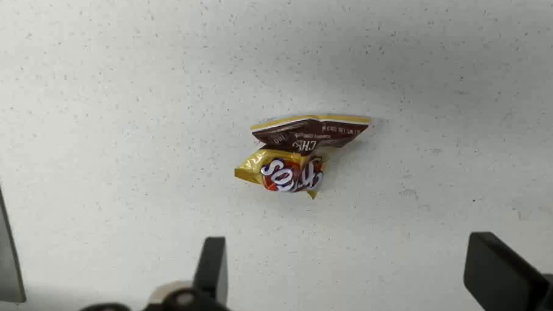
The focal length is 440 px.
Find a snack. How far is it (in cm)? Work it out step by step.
Location: (286, 166)
Opposite edges: (294, 191), (307, 115)
Span in pixels = √((307 − 294)² + (191 − 115)²) = 77 px
Real span ≈ 8.5 cm
Distance = focal length × real span ÷ span in pixels = 440 × 8.5 ÷ 77 = 48.6 cm
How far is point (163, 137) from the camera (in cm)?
53.0
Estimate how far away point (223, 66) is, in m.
0.477
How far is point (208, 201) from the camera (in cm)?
57.8
